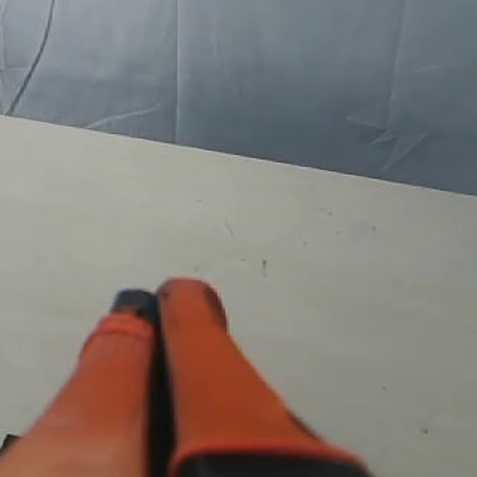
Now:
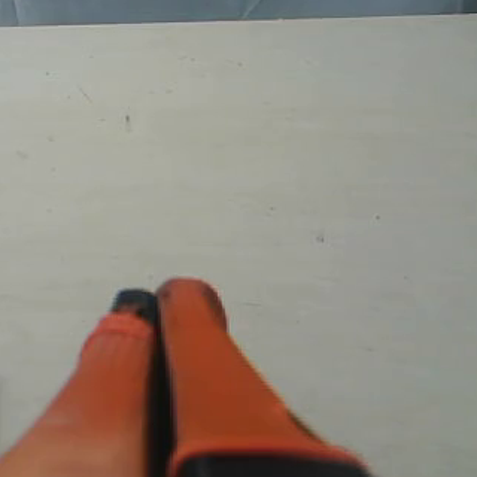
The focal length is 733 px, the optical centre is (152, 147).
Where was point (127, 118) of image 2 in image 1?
[264, 262]
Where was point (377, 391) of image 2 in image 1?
out of view
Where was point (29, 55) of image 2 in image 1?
[185, 178]
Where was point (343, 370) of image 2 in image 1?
out of view
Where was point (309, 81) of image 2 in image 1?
[435, 260]
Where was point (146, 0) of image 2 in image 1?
[294, 136]
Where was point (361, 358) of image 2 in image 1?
out of view
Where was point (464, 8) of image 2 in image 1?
out of view
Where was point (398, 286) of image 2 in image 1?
out of view
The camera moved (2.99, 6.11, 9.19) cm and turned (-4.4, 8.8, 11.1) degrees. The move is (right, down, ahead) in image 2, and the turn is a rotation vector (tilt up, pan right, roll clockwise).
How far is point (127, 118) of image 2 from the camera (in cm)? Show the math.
Match in image 1: (264, 262)
Lens distortion: small
With the camera's turn undone = (264, 262) rotated by (4.4, -8.8, -11.1) degrees = (165, 192)
Parallax in y = 192 − 118 = 74 px
Pixels from centre = 192 − 147 = 45 px
Depth = (focal length × move down − pixels from centre × move ahead) ÷ parallax = (733 × 6.11 − 45 × 9.19) ÷ 74 = (4478.63 − 413.55) ÷ 74 = 4065.08 ÷ 74 = 54.9 cm
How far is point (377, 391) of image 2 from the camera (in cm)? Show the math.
Match in image 1: out of view, so can't triangulate
Depth ≈ 32.9 cm
